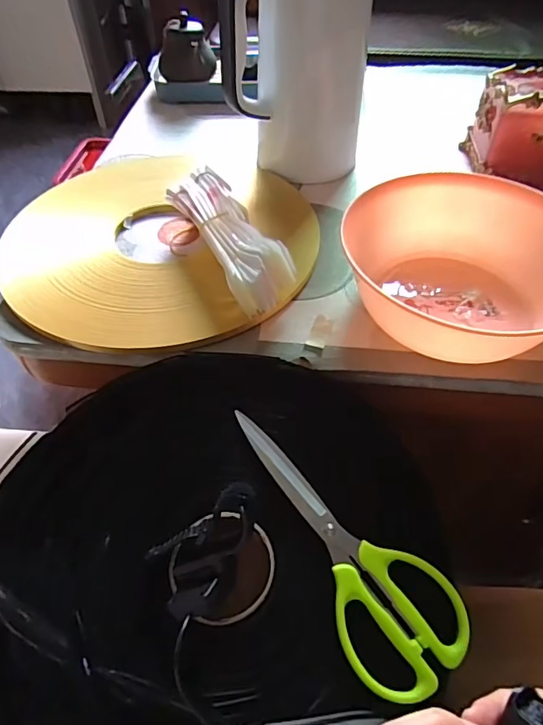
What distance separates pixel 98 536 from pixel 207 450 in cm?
11.0

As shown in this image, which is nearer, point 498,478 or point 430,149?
point 498,478

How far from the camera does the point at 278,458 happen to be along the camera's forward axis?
1.362 ft

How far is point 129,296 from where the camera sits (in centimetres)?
51.9

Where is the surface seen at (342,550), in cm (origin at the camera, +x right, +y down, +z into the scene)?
(5.6, 15.0, 38.2)

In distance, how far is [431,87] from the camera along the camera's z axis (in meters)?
0.887

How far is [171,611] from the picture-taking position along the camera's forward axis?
339 mm

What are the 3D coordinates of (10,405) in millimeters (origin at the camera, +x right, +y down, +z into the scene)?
(-613, 101, 1125)

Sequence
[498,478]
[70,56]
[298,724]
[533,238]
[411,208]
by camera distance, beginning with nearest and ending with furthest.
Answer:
[298,724] < [533,238] < [411,208] < [498,478] < [70,56]

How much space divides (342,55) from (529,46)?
3.845 ft

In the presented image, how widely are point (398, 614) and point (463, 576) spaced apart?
390 mm

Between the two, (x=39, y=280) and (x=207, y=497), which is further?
(x=39, y=280)

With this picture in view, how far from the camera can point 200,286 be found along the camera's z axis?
523mm

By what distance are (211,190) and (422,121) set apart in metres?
0.474

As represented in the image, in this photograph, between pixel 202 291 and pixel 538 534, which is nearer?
pixel 202 291

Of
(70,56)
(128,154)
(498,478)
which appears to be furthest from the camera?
(70,56)

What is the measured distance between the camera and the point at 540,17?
1675 mm

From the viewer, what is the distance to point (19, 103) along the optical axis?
204.5cm

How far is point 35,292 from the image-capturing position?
52.2 centimetres

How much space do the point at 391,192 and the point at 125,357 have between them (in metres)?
0.345

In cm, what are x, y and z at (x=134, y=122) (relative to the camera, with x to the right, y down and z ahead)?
(-23.3, -40.6, 81.2)

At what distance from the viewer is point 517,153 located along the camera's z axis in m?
0.643

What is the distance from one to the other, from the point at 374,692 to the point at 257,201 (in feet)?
1.777
